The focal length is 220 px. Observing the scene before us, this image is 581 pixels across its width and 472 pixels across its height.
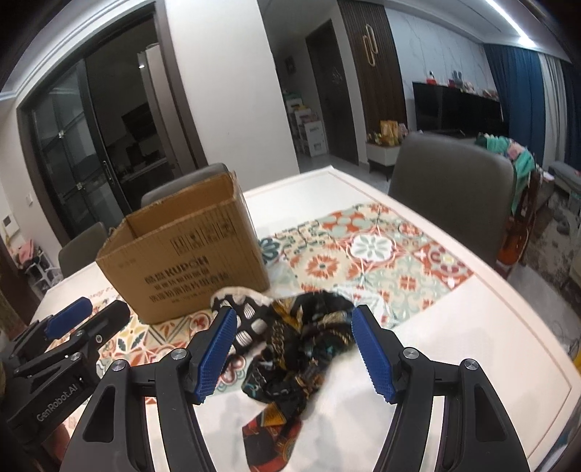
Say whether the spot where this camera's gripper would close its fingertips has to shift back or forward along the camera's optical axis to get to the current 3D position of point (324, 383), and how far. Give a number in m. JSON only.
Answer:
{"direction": "forward", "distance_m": 0.077}

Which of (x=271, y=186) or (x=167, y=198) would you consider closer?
(x=167, y=198)

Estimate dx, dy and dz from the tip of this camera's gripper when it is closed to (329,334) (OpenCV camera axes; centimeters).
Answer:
(3.6, 5.1, 9.2)

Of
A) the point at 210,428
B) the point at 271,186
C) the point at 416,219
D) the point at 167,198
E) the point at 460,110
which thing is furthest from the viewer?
the point at 460,110

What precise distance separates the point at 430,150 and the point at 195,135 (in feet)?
4.332

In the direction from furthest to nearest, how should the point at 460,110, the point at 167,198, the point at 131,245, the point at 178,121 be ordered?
the point at 460,110 → the point at 178,121 → the point at 167,198 → the point at 131,245

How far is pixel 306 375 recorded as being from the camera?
0.189m

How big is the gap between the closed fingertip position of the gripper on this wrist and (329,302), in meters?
0.124

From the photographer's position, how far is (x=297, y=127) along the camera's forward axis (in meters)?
3.428

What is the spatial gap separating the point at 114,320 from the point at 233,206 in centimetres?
17.5

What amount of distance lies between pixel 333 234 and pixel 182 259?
26.8 centimetres

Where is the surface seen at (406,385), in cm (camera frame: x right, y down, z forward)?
(3.9, 4.7, 6.1)

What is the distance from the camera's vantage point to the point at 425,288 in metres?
0.269

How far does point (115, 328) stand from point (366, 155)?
9.336ft

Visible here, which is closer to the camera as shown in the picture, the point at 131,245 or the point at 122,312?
the point at 122,312

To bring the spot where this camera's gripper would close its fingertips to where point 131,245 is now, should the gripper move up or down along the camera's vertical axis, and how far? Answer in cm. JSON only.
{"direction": "up", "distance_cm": 4.3}

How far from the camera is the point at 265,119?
4.202ft

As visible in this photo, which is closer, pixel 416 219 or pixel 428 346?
pixel 428 346

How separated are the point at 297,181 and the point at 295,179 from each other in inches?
1.04

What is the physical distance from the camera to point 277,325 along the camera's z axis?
0.723ft

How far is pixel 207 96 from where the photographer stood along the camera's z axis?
1083mm

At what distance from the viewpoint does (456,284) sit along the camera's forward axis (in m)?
0.256

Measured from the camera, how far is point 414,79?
193.3 centimetres

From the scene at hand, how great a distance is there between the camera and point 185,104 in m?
1.062

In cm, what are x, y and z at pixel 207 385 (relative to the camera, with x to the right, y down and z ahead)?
(-3.2, 5.0, 6.8)

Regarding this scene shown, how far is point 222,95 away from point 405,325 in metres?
1.494

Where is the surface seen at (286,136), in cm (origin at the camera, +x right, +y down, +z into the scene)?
(-5.2, -77.3, 138.3)
